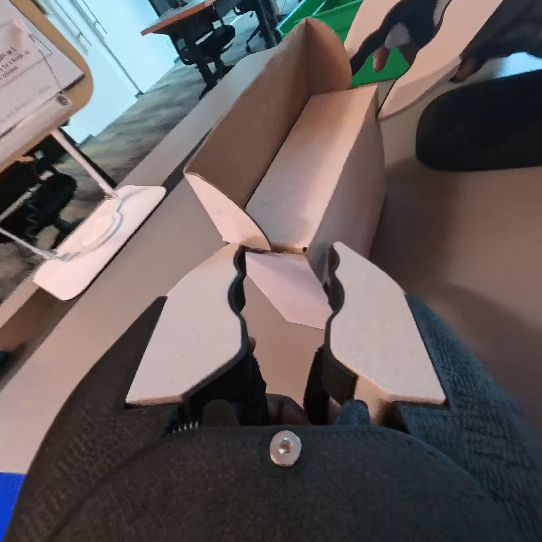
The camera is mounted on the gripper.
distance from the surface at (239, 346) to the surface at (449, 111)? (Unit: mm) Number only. 325
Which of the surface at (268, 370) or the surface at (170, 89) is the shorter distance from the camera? surface at (268, 370)
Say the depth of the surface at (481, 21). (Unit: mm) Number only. 152
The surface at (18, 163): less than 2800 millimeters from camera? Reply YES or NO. YES
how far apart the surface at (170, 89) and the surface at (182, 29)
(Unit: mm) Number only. 2219
